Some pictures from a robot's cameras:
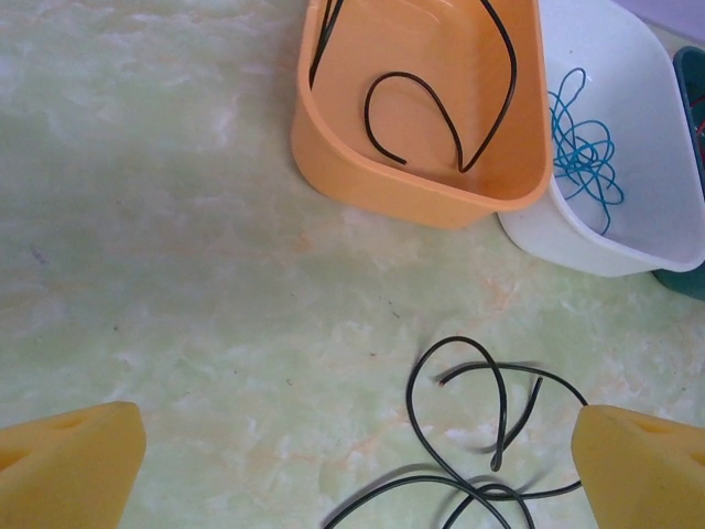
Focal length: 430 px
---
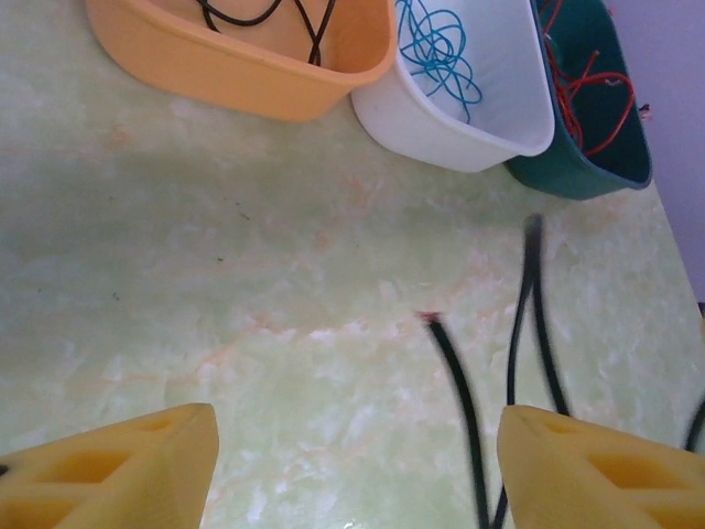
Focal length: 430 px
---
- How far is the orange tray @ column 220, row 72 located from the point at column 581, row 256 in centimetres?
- Approximately 38.1 centimeters.
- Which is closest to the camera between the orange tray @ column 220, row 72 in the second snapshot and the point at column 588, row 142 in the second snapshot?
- The closer one is the orange tray @ column 220, row 72 in the second snapshot.
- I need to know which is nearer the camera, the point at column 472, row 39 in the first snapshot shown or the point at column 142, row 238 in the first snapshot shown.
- The point at column 142, row 238 in the first snapshot shown, it seems.
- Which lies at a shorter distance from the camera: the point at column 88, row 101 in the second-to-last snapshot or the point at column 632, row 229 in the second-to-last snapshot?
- The closer one is the point at column 88, row 101 in the second-to-last snapshot.
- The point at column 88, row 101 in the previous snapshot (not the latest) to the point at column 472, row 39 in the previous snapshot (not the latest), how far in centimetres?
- About 29.8 centimeters, straight-line.
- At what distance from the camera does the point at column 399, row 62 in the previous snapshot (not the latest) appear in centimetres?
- Estimated at 33.3 centimeters.
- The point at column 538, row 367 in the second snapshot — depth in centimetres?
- Its depth is about 35.2 centimeters.
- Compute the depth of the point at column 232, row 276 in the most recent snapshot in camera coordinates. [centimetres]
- 23.2 centimeters, roughly.
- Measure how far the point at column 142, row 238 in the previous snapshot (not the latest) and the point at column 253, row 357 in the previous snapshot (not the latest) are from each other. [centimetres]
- About 8.5 centimeters apart.
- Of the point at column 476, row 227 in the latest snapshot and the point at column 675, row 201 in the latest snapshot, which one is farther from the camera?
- Farther: the point at column 675, row 201 in the latest snapshot
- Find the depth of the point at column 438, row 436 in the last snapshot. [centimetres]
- 27.9 centimeters from the camera.
